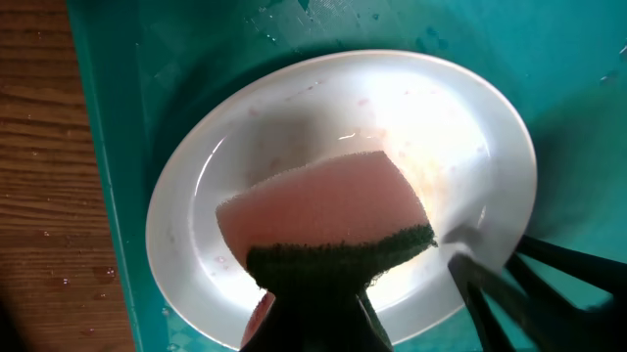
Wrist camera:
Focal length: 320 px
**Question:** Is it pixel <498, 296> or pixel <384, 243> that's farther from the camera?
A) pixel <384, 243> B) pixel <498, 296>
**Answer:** B

